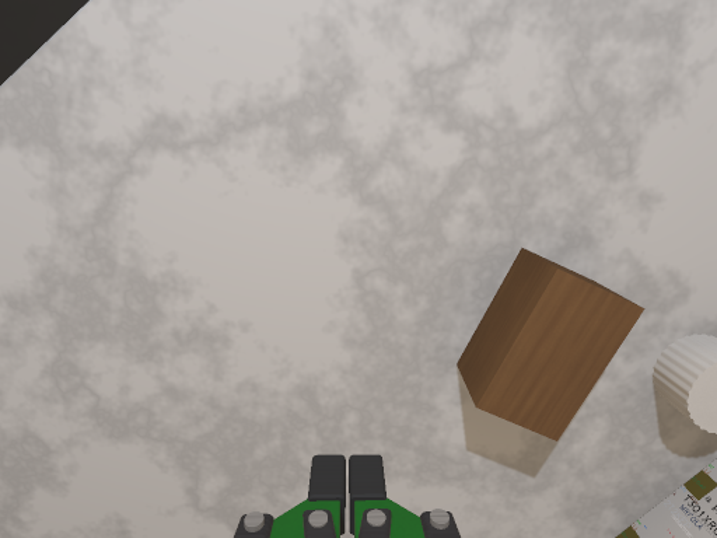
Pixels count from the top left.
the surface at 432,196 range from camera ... 20.5 centimeters
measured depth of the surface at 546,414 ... 18.9 centimeters
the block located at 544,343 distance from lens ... 18.0 centimeters
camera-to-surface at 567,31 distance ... 18.7 centimeters
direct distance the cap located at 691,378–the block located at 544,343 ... 8.3 centimeters
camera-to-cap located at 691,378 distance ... 20.3 centimeters
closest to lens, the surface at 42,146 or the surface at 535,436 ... the surface at 42,146
